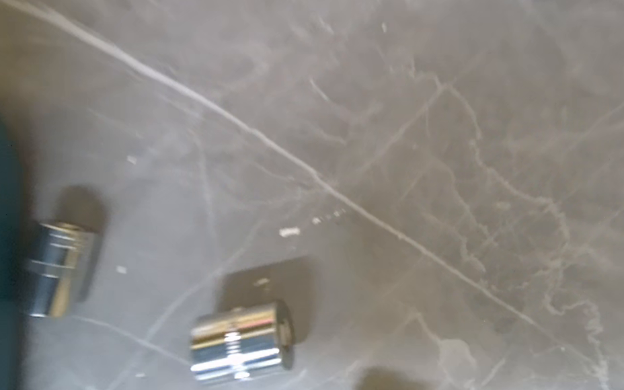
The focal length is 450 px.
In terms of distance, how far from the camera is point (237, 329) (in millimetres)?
134

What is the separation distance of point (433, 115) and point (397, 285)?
0.172 feet

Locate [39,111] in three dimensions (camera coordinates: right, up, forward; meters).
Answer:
(-0.096, 0.028, 0.167)

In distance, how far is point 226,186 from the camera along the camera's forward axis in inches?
6.09

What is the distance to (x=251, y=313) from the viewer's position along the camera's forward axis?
0.136m

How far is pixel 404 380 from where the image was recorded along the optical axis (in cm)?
14.2

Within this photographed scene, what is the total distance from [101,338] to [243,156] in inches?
2.90

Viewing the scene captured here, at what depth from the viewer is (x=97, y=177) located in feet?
0.530

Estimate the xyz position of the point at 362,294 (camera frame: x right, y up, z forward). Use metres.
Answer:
(0.017, -0.029, 0.146)

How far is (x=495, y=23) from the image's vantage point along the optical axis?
145mm

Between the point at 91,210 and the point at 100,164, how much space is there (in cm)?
1.5

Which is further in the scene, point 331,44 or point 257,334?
point 331,44

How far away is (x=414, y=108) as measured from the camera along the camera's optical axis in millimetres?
147

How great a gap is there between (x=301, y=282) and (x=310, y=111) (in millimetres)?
53

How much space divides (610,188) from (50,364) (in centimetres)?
19.0

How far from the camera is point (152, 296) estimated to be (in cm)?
15.6

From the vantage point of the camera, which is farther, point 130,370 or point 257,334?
point 130,370

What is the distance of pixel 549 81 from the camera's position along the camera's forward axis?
0.465 ft

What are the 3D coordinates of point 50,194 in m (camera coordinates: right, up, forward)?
(-0.090, 0.000, 0.164)

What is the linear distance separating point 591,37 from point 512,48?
0.99 inches
